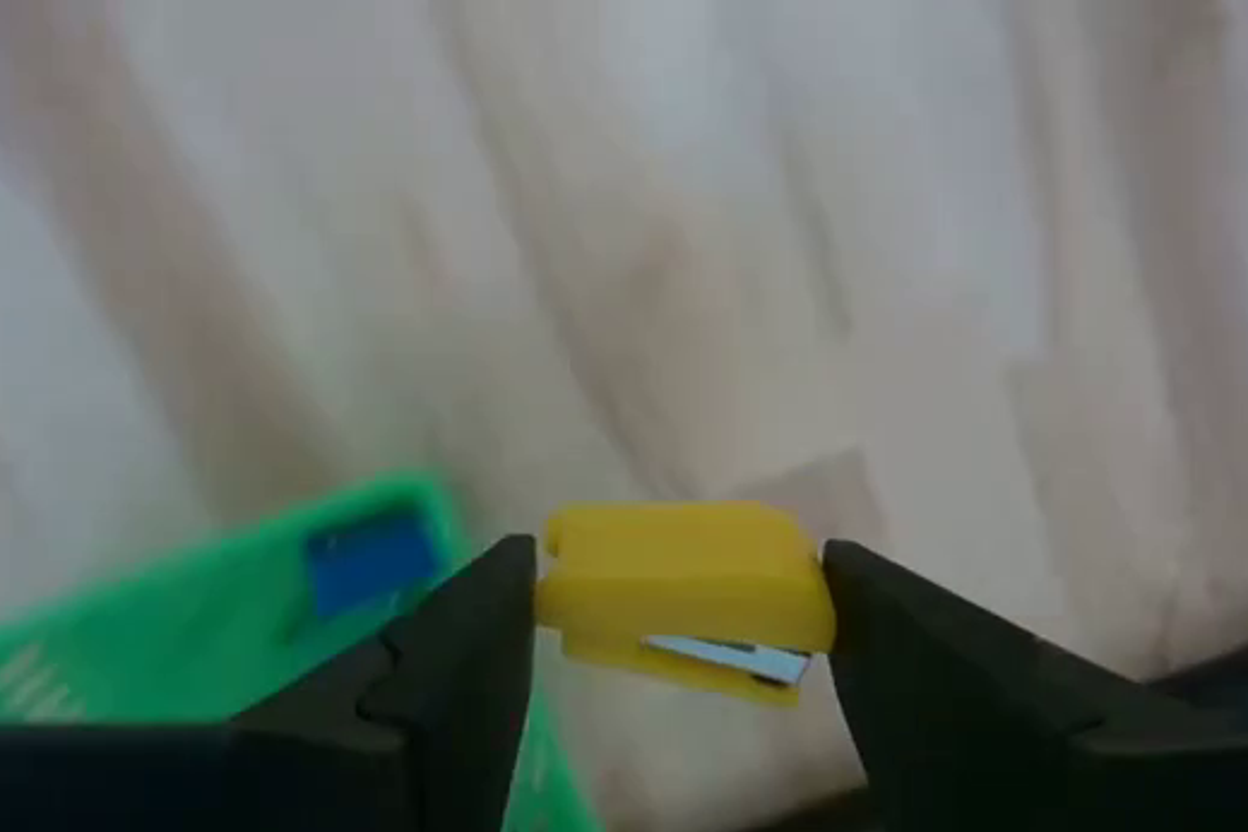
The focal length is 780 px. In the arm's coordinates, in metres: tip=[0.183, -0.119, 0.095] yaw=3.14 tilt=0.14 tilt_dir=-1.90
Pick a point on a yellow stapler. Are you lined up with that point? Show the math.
Yellow stapler: pixel (684, 597)
Spot straight below the gripper: (681, 570)
Offset right in the picture ≈ -0.002 m
Offset up in the picture ≈ 0.004 m
Picture right, in the arm's axes = (cos(yaw), sin(yaw)) = (cos(3.14), sin(3.14)) = (-1.000, 0.002)
Picture up, in the arm's axes = (-sin(yaw), cos(yaw)) = (-0.002, -1.000)
Move = offset right × picture right + offset up × picture up = -0.002 × (-1.000, 0.002) + 0.004 × (-0.002, -1.000) = (0.002, -0.004) m
Target = tip + move = (0.183, -0.119) + (0.002, -0.004) = (0.185, -0.123) m
Distance to move = √(0.002² + (-0.004)²) = 0.004 m
Lined up (within 0.02 m)? 0.004 < 0.02, so yes
